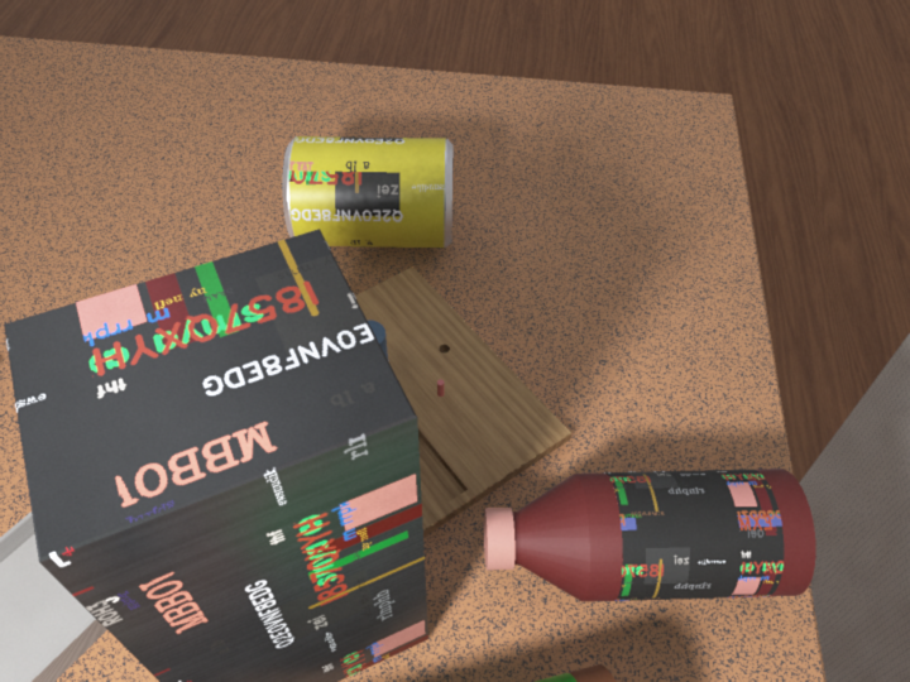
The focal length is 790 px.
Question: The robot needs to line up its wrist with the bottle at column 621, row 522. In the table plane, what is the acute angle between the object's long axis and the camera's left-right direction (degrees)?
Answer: About 2°.

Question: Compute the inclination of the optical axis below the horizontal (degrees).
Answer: About 52°.

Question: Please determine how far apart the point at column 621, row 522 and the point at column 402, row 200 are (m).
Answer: About 0.251m.

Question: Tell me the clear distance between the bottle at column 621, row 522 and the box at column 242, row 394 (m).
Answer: About 0.036m.

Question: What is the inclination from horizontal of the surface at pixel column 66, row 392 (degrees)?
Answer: About 0°.

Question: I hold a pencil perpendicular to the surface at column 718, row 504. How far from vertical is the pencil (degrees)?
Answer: About 1°.

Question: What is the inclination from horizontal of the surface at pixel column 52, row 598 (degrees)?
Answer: About 0°.

